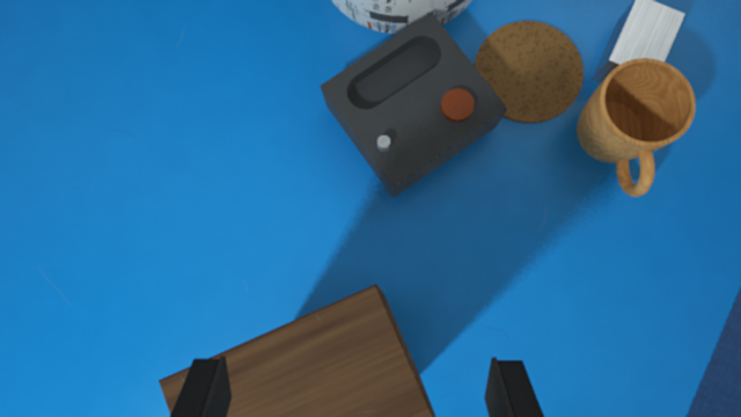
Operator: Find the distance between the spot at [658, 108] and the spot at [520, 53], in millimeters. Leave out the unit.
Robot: 125
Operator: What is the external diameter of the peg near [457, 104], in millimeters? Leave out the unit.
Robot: 26
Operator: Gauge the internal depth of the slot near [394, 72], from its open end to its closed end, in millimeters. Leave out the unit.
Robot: 14
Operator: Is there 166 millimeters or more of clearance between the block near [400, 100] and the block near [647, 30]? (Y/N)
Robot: N
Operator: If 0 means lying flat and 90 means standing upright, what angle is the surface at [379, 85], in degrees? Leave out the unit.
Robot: 0
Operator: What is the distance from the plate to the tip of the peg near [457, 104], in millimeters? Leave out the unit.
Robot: 6
